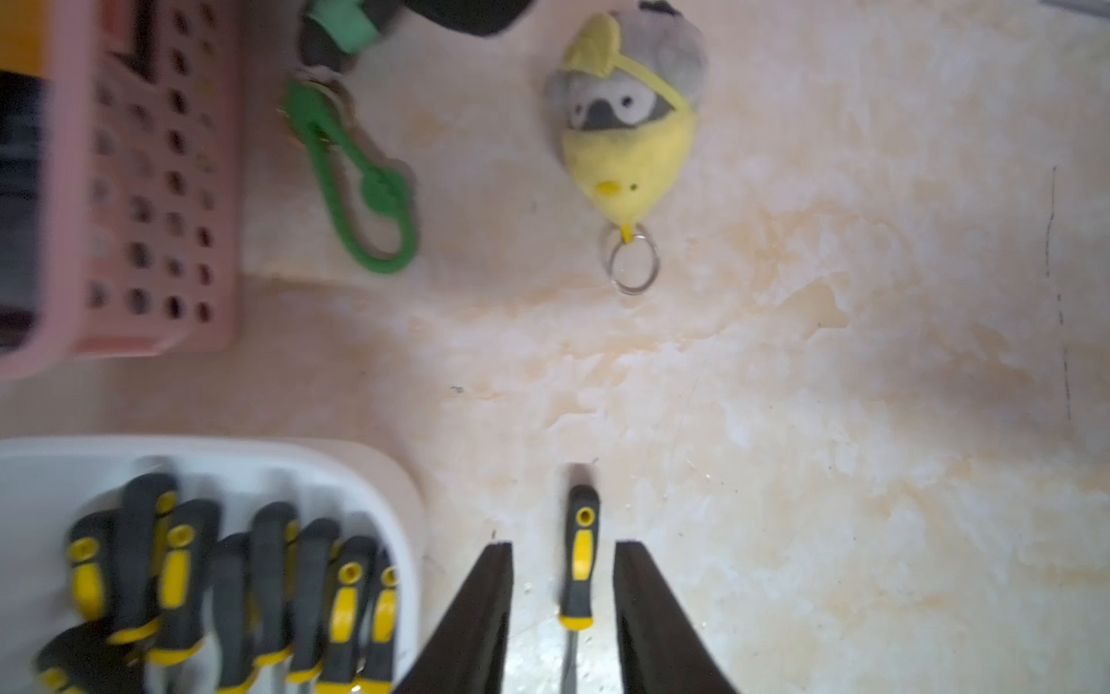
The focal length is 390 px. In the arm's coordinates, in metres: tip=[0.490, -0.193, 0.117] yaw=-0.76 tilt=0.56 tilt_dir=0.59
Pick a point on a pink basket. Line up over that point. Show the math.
Pink basket: at (140, 210)
Where the gripper would land: (533, 467)
Gap right in the picture ≈ -0.138 m
Gap up in the picture ≈ 0.097 m
Picture right, in the arm's axes = (cos(yaw), sin(yaw)) = (cos(-0.76), sin(-0.76)) = (0.725, -0.689)
Picture up, in the arm's axes = (-sin(yaw), cos(yaw)) = (0.689, 0.725)
Move = gap right × picture right + gap up × picture up = -0.138 × (0.725, -0.689) + 0.097 × (0.689, 0.725) = (-0.033, 0.165) m
New position = tip + move = (0.490, -0.193) + (-0.033, 0.165) = (0.457, -0.028) m
Length of the move = √((-0.033)² + 0.165²) = 0.168 m
Lined up to begin with (within 0.02 m)? 0.168 ≥ 0.02, so no
